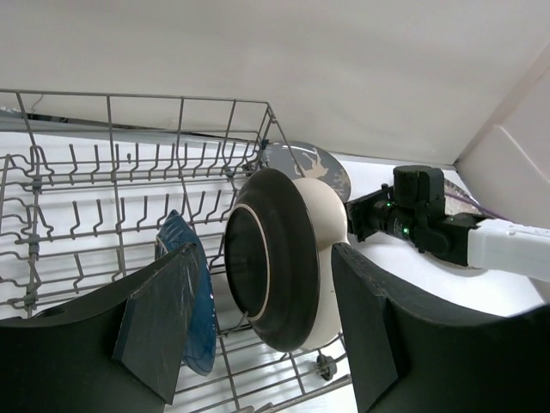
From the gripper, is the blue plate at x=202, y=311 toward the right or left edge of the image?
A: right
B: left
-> B
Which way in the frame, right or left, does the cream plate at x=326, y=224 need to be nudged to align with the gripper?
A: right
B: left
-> B
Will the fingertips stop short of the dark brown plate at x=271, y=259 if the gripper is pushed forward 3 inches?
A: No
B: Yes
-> B
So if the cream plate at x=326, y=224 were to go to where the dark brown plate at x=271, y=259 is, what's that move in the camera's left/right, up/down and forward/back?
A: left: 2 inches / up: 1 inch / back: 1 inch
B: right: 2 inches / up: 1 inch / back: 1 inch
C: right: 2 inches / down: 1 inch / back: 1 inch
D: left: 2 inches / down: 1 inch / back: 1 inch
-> D
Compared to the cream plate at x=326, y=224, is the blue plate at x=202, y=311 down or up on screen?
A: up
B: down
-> B
